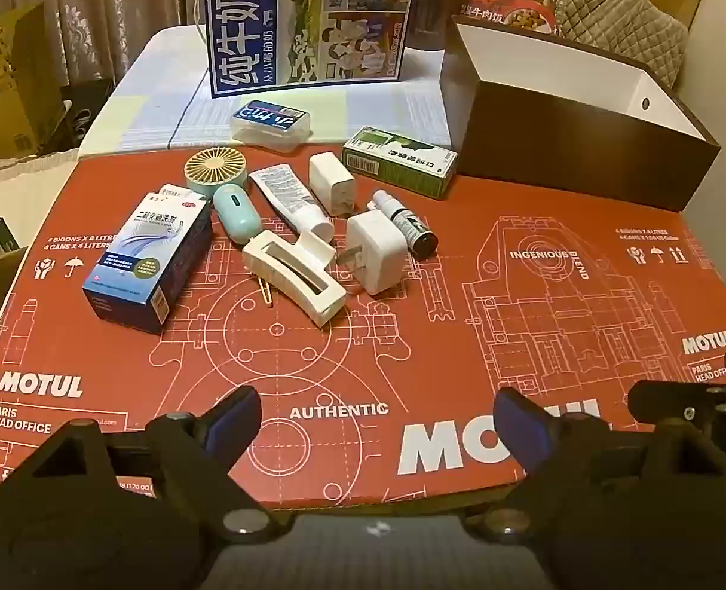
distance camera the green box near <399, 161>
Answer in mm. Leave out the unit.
444
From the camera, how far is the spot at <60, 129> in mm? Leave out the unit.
1097
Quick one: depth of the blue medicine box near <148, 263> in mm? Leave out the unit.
318
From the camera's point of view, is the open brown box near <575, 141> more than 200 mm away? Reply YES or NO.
YES.
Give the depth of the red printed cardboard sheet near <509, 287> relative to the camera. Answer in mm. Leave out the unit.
387
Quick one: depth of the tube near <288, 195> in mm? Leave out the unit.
420
